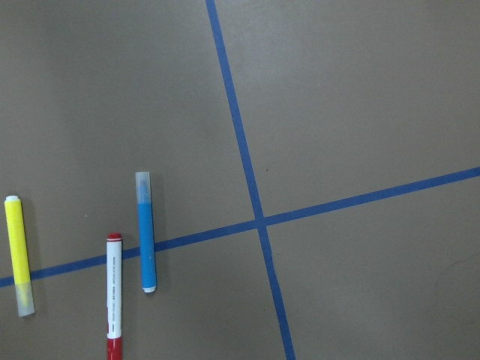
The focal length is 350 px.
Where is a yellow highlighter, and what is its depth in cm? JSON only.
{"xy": [13, 213], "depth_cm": 38.2}
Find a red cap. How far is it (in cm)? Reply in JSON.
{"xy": [114, 344], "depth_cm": 37.1}
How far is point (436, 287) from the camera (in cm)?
38.4
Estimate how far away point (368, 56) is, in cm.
39.8
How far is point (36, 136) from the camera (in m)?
0.396
